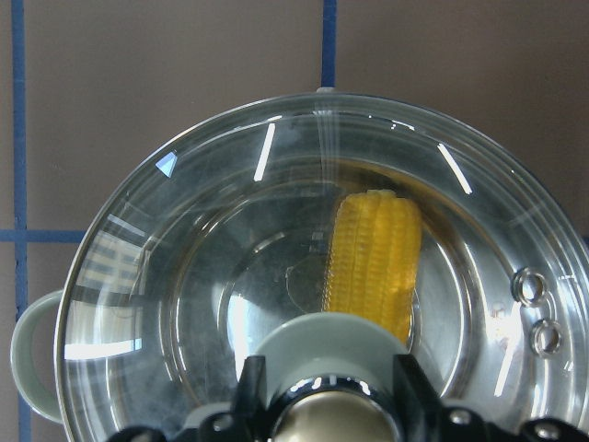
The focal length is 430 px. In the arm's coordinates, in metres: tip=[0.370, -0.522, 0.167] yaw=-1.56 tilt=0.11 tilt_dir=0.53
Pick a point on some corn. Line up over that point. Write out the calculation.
Corn: at (377, 230)
Where the gripper would land: (329, 378)
Offset right in the image ≈ 0.028 m
Offset up in the image ≈ 0.054 m
Image right, in the arm's axes = (cos(yaw), sin(yaw)) = (cos(-1.56), sin(-1.56)) = (0.011, -1.000)
Image up, in the arm's axes = (-sin(yaw), cos(yaw)) = (1.000, 0.011)
Move = offset right × image right + offset up × image up = 0.028 × (0.011, -1.000) + 0.054 × (1.000, 0.011) = (0.054, -0.027) m
Target = tip + move = (0.370, -0.522) + (0.054, -0.027) = (0.424, -0.549) m
Distance to move = √(0.054² + (-0.027)²) = 0.060 m
Lined up already (within 0.02 m)? 0.060 ≥ 0.02, so no
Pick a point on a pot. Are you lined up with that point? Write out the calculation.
Pot: at (205, 250)
Where the gripper would land: (329, 378)
Offset right in the image ≈ -0.070 m
Offset up in the image ≈ 0.044 m
Image right, in the arm's axes = (cos(yaw), sin(yaw)) = (cos(-1.56), sin(-1.56)) = (0.011, -1.000)
Image up, in the arm's axes = (-sin(yaw), cos(yaw)) = (1.000, 0.011)
Move = offset right × image right + offset up × image up = -0.070 × (0.011, -1.000) + 0.044 × (1.000, 0.011) = (0.043, 0.070) m
Target = tip + move = (0.370, -0.522) + (0.043, 0.070) = (0.413, -0.452) m
Distance to move = √(0.043² + 0.070²) = 0.082 m
Lined up (within 0.02 m)? 0.082 ≥ 0.02, so no
